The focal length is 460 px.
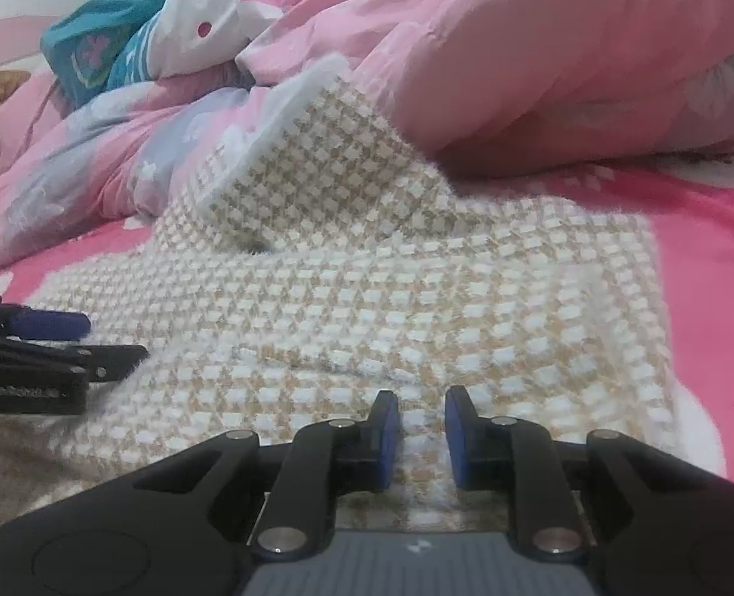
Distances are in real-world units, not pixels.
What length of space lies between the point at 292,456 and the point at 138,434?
0.10m

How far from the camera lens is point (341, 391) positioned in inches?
6.13

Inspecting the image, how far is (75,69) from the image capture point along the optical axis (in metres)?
0.58

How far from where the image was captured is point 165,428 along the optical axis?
15.5cm

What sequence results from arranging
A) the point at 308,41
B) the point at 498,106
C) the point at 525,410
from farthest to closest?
the point at 308,41 > the point at 498,106 > the point at 525,410

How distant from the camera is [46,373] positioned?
0.16 metres

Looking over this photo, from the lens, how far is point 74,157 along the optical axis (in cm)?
52.6

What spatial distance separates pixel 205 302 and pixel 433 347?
0.13 meters

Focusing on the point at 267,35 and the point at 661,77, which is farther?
the point at 267,35

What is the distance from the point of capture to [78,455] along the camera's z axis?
150 millimetres

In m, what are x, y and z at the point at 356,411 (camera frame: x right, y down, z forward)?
(-0.004, 0.037, 0.148)

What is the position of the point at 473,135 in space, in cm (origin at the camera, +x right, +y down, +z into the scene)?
(6.5, -10.2, 27.3)

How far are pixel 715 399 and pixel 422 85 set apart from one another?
218 millimetres

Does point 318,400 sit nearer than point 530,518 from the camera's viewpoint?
No

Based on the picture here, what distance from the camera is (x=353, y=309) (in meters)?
0.19

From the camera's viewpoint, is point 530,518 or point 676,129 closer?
point 530,518

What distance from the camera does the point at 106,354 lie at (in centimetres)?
18.5

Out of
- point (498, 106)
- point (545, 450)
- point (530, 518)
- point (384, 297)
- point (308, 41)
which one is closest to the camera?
point (530, 518)

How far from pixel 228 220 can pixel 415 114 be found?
0.13 metres

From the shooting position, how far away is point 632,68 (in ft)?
0.74

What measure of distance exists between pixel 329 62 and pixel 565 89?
143 millimetres

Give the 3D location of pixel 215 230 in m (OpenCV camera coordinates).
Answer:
(-0.100, -0.044, 0.294)

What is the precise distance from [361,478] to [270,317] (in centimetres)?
12.6
